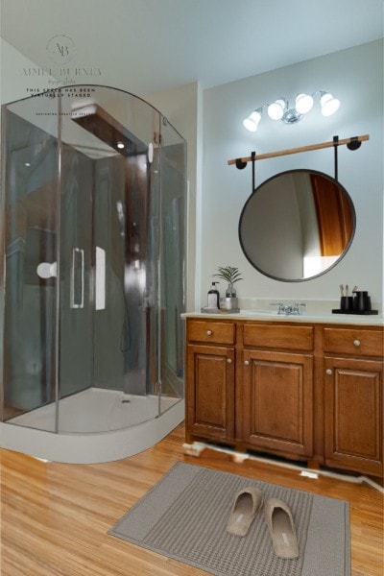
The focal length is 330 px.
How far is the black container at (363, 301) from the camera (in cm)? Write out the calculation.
Edge pixels: (362, 290), (362, 313)
Real size across the view ~ 13.7 cm
Size in pixels = 313 - 290 = 23 px
Depth = focal length * real size / size in pixels = 330 * 13.7 / 23 = 196.6 cm
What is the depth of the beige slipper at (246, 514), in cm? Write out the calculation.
Edge pixels: (255, 487), (232, 535)
Real size across the view ~ 23.3 cm
Size in pixels = sqrt((255 - 232)**2 + (535 - 487)**2) = 53 px
Depth = focal length * real size / size in pixels = 330 * 23.3 / 53 = 145.1 cm
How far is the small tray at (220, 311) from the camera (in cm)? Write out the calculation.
Edge pixels: (200, 310), (239, 311)
Real size across the view ~ 26.8 cm
Size in pixels = sqrt((239 - 200)**2 + (311 - 310)**2) = 39 px
Depth = focal length * real size / size in pixels = 330 * 26.8 / 39 = 226.8 cm
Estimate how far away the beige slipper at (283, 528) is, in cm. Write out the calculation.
Edge pixels: (274, 498), (290, 559)
Real size across the view ~ 26.0 cm
Size in pixels = sqrt((290 - 274)**2 + (559 - 498)**2) = 63 px
Depth = focal length * real size / size in pixels = 330 * 26.0 / 63 = 136.2 cm
